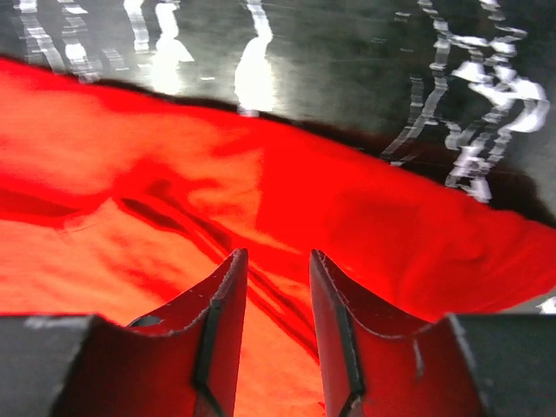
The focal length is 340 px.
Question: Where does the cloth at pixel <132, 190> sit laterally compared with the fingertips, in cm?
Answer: 8.0 left

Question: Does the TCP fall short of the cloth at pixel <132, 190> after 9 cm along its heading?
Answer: no

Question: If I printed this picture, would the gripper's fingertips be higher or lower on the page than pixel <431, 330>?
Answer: higher

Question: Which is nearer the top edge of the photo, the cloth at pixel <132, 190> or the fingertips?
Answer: the cloth at pixel <132, 190>

